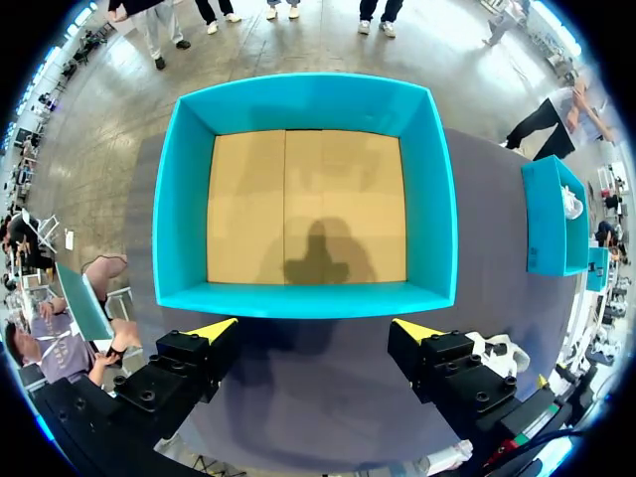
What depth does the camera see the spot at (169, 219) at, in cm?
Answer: About 23.4cm.
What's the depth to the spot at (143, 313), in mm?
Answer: About 347mm.
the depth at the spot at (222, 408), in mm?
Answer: About 343mm.
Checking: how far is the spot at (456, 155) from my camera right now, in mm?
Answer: About 349mm.
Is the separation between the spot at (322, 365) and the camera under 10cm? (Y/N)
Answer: N.
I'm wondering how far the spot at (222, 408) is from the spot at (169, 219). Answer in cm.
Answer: About 43.8cm.
